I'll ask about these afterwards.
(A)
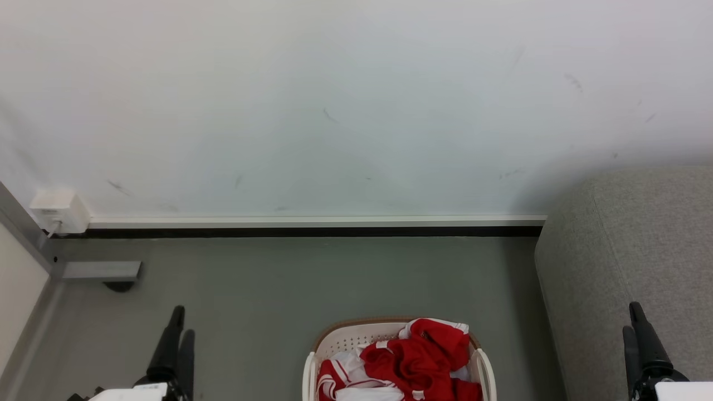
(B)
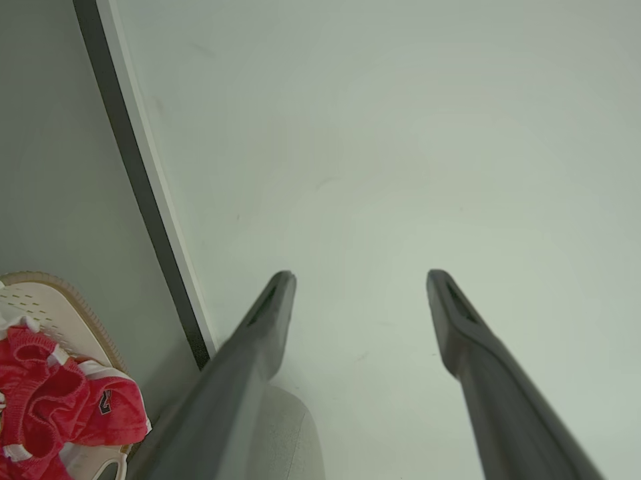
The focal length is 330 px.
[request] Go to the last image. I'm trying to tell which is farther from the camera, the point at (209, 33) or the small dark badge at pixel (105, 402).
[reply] My answer is the point at (209, 33).
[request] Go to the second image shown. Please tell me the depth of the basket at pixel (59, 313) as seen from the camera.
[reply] Estimated at 39.0 centimeters.
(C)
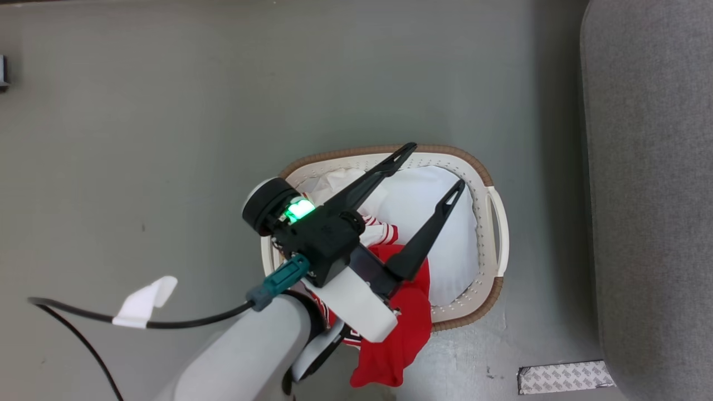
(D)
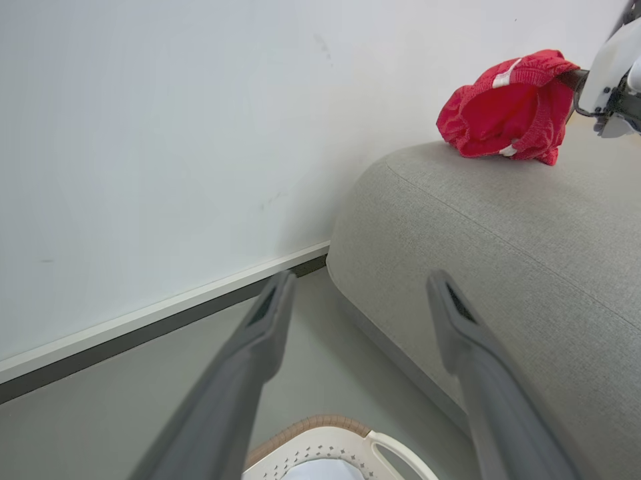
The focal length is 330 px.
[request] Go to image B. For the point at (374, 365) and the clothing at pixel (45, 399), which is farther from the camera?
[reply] The point at (374, 365) is deeper.
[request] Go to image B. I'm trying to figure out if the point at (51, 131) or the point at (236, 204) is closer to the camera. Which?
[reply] The point at (51, 131) is closest.
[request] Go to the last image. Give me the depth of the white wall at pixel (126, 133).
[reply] Maybe 37.4 centimeters.
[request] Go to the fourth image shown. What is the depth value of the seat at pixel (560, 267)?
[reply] Maybe 32.3 centimeters.
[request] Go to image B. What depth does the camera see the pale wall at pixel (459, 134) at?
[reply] Around 51.1 centimeters.
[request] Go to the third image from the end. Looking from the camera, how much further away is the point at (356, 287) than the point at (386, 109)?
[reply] Just about 16.4 centimeters.
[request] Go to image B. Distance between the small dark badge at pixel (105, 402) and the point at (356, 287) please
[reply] About 45.1 centimeters.
